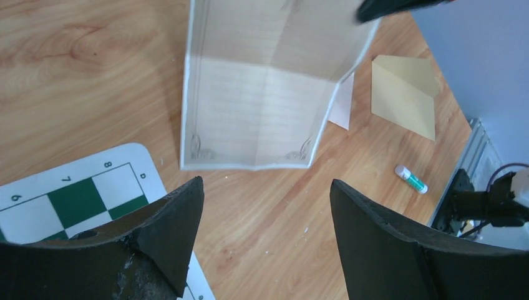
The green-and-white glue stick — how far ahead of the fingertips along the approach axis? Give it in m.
Roughly 0.209 m.
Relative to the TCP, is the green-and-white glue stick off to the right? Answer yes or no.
Yes.
